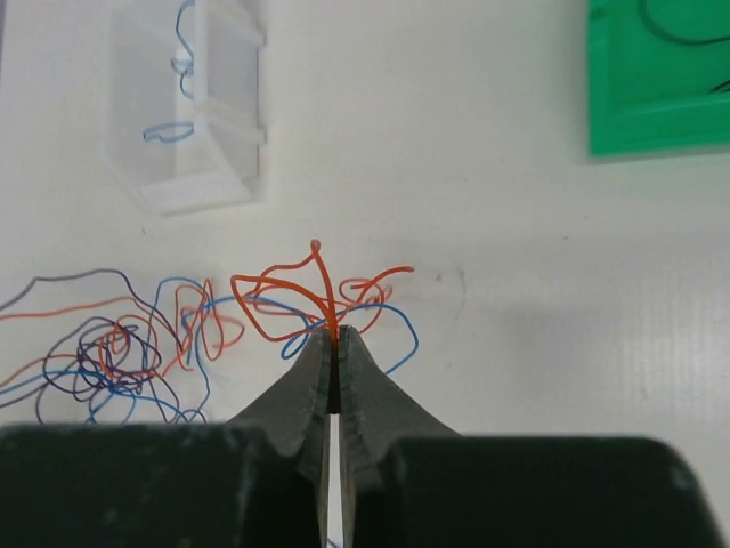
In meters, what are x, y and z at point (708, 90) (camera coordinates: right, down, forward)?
(0.197, -0.105, 0.292)

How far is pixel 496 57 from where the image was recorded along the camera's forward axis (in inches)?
13.67

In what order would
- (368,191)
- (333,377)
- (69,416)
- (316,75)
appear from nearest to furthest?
1. (333,377)
2. (368,191)
3. (316,75)
4. (69,416)

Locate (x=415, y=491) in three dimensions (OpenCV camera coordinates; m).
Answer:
(0.003, 0.014, 0.031)

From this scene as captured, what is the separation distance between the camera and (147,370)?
46.8 cm

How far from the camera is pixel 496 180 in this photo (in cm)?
34.1

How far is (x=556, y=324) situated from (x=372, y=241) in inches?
5.57

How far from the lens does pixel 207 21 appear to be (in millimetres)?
359

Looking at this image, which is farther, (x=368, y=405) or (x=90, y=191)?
(x=90, y=191)

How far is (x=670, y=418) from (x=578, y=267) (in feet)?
0.328

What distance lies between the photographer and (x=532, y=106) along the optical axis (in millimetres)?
335

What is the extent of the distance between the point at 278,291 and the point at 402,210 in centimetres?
12.4

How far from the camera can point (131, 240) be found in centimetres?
48.8

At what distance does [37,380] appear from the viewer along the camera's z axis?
53.8 cm

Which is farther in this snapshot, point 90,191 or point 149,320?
point 90,191

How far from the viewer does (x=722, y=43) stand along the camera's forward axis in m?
0.291

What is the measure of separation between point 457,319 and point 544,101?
0.156 metres

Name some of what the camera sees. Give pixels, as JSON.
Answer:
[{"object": "red strand", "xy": [318, 285]}]
